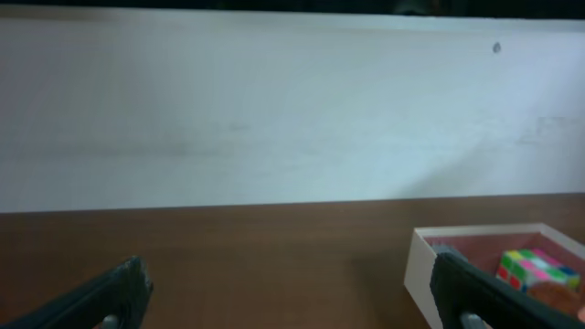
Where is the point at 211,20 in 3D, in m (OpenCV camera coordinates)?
(-0.152, -0.267, 0.544)

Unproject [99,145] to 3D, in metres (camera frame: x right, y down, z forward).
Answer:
(-0.393, -0.040, 0.593)

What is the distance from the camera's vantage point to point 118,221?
58.7 centimetres

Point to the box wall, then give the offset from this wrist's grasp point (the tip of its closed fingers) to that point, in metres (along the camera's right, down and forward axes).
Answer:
(420, 273), offset (0.164, 0.105, 0.284)

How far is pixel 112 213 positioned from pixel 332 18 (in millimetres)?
594

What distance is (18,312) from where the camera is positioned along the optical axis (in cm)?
37.4

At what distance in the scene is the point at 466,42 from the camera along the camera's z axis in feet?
1.966

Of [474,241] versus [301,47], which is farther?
[301,47]

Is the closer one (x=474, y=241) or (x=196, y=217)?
(x=474, y=241)

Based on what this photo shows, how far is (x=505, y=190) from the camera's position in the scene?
72.6 cm

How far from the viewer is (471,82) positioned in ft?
2.061

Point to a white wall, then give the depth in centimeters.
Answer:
(275, 120), 61.4 centimeters

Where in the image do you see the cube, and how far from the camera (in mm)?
[539,269], 373 mm

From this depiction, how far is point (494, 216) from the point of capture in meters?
0.619

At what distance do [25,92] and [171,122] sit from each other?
0.870 feet

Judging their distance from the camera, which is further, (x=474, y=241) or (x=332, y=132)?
(x=332, y=132)

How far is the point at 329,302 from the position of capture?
39.6 centimetres

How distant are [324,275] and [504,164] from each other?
0.548 metres

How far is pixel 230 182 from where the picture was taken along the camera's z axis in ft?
2.126

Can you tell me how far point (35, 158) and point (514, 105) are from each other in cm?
101.7
